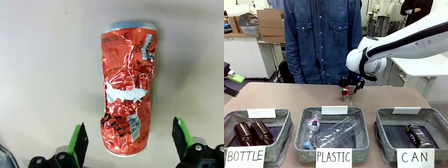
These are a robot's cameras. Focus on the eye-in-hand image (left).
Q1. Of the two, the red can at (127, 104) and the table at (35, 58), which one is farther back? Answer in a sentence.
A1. The farther one is the table.

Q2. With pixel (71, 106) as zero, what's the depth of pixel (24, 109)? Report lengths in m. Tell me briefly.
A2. Around 0.036 metres deeper.

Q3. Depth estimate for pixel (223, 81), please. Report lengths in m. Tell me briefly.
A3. Close to 0.141 metres.

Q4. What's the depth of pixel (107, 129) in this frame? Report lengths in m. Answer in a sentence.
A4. I'd say 0.155 metres.

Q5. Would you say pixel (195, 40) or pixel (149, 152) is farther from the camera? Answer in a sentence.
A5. Pixel (149, 152) is more distant.

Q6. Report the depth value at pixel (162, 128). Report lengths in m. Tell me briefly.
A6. Close to 0.177 metres.

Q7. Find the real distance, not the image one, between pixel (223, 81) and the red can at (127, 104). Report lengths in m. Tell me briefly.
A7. Roughly 0.105 metres.

